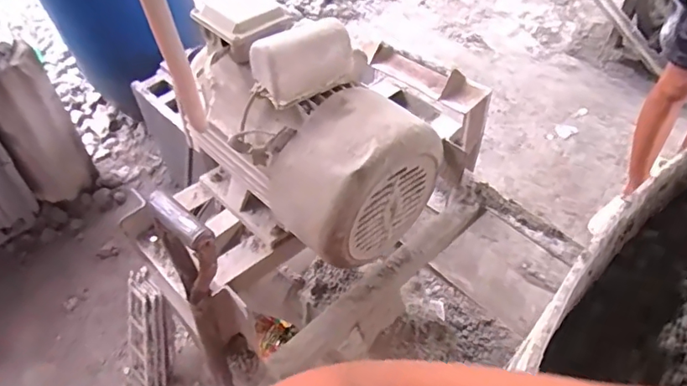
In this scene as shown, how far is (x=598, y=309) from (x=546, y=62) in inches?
81.52

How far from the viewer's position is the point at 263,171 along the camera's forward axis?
2.464 feet

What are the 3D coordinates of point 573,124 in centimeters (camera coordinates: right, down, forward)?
(89.9, -26.7, 204.1)

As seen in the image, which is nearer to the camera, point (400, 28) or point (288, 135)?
point (288, 135)

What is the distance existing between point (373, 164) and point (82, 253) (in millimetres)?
1435

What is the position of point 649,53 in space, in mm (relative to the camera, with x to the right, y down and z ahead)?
(1263, -575, 2178)

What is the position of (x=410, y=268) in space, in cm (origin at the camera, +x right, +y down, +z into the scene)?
(13.7, 15.5, 104.0)

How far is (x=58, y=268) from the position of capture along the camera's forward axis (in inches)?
66.99

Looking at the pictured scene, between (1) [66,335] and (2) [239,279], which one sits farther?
(1) [66,335]

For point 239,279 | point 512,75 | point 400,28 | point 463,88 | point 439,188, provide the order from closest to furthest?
point 239,279 → point 439,188 → point 463,88 → point 512,75 → point 400,28

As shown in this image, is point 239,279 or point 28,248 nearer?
point 239,279

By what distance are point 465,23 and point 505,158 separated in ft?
3.008

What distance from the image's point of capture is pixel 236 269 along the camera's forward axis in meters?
0.827

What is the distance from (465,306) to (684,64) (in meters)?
0.868

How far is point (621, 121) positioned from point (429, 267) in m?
1.100

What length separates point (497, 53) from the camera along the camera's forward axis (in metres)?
2.377

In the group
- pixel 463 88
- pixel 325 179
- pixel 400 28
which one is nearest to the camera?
pixel 325 179

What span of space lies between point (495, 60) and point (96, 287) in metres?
1.890

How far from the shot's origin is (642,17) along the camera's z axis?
215.8cm

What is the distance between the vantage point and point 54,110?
1.701m

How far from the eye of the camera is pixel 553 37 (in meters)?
2.506

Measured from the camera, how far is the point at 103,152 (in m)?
2.058

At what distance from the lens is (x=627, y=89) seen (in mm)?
2205
